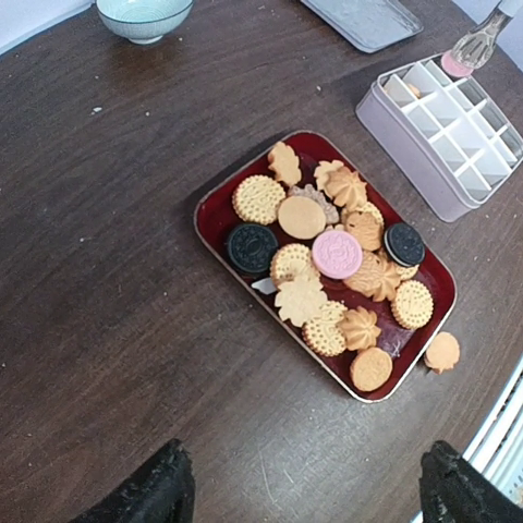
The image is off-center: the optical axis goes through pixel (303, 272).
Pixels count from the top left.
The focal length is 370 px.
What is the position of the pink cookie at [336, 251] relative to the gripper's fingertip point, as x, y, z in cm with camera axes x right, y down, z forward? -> (2.8, -7.1, 22.6)
